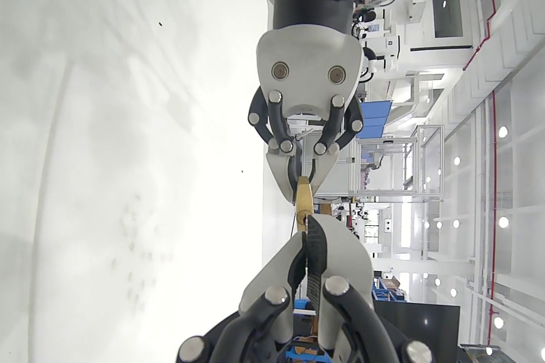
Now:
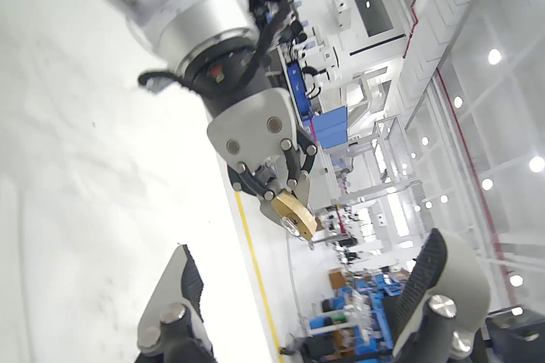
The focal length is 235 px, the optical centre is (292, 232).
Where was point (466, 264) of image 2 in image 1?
moved
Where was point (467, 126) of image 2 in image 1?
[503, 159]
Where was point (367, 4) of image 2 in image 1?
[444, 3]
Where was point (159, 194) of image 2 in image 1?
[203, 125]
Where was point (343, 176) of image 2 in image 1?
[367, 171]
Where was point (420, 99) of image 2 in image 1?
[466, 117]
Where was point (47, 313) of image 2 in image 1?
[66, 210]
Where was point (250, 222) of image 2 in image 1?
[266, 190]
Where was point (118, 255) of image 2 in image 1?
[151, 173]
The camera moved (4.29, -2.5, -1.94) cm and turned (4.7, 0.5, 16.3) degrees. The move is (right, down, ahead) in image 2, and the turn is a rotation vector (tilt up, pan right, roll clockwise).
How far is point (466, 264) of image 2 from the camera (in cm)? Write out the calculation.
Match in image 1: it moved, so can't triangulate
Depth by eye ≈ 7.9 cm
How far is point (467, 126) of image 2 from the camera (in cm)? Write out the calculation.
Match in image 1: (503, 159)
Lens distortion: too large to triangulate
Depth by eye ≈ 472.4 cm
